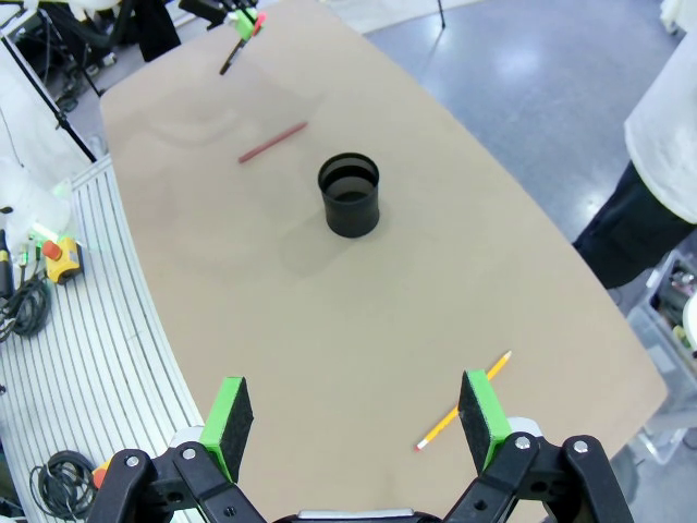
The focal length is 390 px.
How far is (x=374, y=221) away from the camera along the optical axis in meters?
0.57

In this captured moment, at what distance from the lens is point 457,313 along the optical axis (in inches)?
20.93

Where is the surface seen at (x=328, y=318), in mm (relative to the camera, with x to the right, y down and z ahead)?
(-28, 64, 543)

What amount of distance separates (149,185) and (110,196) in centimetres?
27.1

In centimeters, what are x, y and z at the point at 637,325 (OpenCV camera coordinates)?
(113.2, 20.6, 124.8)

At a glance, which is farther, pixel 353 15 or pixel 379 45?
pixel 353 15

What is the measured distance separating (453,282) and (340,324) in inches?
6.69

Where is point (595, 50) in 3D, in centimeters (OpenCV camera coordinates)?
(173.4, -155.9, 207.8)

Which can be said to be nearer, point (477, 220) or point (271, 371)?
point (271, 371)

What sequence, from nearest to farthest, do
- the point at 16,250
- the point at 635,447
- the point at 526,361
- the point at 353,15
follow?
the point at 526,361, the point at 16,250, the point at 635,447, the point at 353,15

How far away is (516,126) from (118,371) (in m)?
1.99

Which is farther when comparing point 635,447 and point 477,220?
point 635,447

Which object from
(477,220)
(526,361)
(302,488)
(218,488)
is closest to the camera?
(218,488)

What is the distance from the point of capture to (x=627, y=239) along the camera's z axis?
0.82m

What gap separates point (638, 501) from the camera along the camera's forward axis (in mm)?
1108

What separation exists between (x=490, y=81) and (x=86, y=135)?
2.47 m

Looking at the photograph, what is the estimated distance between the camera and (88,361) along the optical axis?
0.68 m

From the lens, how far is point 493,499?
0.245 feet

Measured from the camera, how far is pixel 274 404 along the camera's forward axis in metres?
0.50

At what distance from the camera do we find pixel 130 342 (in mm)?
692

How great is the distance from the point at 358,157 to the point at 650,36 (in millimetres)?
3551

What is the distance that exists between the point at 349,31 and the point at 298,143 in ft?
1.17

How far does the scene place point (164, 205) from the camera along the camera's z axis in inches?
25.21
